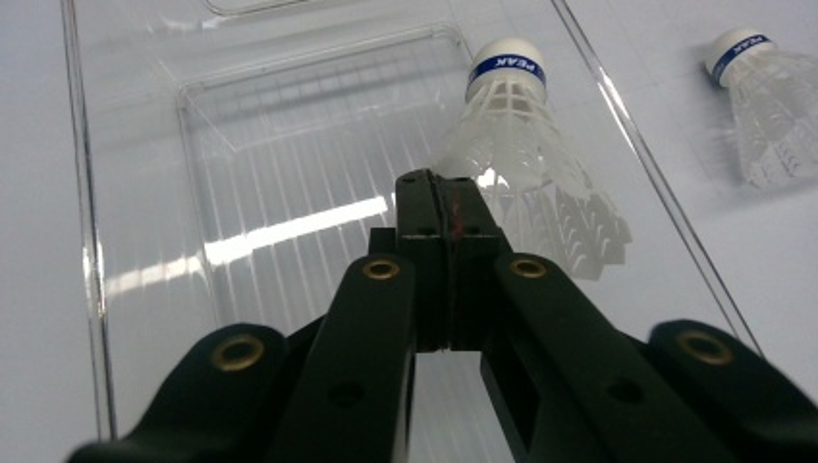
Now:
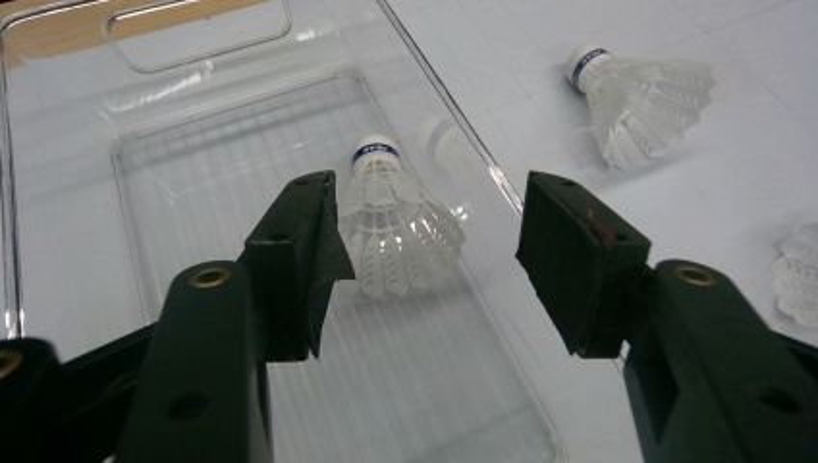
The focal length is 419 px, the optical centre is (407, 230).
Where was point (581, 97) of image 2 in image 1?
[719, 92]
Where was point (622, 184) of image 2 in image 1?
[754, 204]
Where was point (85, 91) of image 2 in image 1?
[149, 25]
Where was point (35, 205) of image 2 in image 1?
[97, 156]
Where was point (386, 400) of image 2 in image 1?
[471, 424]
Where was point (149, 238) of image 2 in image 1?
[218, 208]
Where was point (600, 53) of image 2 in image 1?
[761, 41]
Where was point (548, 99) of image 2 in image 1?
[678, 90]
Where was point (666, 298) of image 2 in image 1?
on the gripper
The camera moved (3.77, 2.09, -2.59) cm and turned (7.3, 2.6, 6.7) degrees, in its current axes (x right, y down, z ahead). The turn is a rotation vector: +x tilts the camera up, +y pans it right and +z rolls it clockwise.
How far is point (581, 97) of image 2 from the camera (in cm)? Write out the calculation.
Match in image 1: (719, 92)
Lens distortion: small
Without the rotation = (719, 92) rotated by (-7.3, -2.6, -6.7) degrees = (666, 121)
Parallax in x = 666 - 581 = 85 px
Pixels from centre = 666 - 407 = 259 px
Depth = (focal length * move right - pixels from centre * move ahead) / parallax = (419 * 3.77 - 259 * (-2.59)) / 85 = (1579.63 - (-670.81)) / 85 = 2250.44 / 85 = 26.5 cm
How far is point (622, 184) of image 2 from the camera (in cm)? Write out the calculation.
Match in image 1: (754, 204)
Lens distortion: small
Without the rotation = (754, 204) rotated by (-7.3, -2.6, -6.7) degrees = (719, 220)
Parallax in x = 719 - 622 = 97 px
Pixels from centre = 719 - 407 = 312 px
Depth = (focal length * move right - pixels from centre * move ahead) / parallax = (419 * 3.77 - 312 * (-2.59)) / 97 = (1579.63 - (-808.08)) / 97 = 2387.71 / 97 = 24.6 cm
